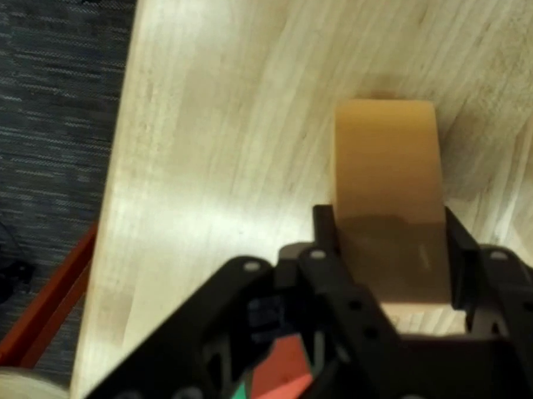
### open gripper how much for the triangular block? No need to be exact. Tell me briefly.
To grasp the triangular block, the gripper must open about 4 centimetres.

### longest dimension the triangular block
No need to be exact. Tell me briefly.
Tip to tip, the triangular block measures about 8 centimetres.

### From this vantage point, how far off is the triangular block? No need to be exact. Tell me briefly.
The triangular block lies at roughly 15 centimetres from the camera.

